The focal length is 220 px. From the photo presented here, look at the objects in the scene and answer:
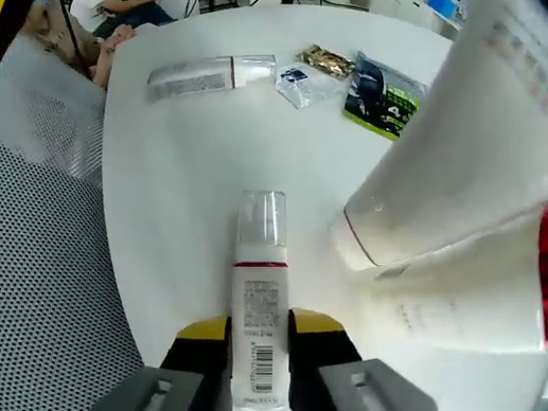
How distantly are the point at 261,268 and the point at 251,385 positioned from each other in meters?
0.063

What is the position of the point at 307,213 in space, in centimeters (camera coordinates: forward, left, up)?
(15.0, -2.3, -0.5)

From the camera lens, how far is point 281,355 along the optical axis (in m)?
0.092

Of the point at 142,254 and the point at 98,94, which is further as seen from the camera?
the point at 98,94

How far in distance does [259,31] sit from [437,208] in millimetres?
329

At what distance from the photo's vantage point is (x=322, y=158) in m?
0.168

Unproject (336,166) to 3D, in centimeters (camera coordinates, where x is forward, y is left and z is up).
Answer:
(16.6, -4.8, 3.0)

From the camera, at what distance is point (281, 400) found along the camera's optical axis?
0.084 metres

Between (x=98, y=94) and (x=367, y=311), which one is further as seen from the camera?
(x=98, y=94)

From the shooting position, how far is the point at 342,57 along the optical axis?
0.236 m

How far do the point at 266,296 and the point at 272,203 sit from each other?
0.048 meters

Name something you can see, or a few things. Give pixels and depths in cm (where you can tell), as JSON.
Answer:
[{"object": "green-and-black packet", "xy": [383, 97], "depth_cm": 20.6}, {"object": "gold wrapper", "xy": [325, 60], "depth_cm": 22.5}, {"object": "white table", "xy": [170, 194], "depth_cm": 14.7}, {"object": "white tube", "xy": [206, 73], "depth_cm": 16.8}, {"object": "clear sachet", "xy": [301, 83]}, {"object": "grey mesh chair", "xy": [10, 279]}]

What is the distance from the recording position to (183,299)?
0.121 meters

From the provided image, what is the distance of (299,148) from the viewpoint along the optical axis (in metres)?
0.170

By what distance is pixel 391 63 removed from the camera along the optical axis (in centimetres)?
25.4

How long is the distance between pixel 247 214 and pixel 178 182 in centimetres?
6.9

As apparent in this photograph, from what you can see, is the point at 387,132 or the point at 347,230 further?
the point at 387,132

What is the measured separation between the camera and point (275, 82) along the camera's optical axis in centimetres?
20.1
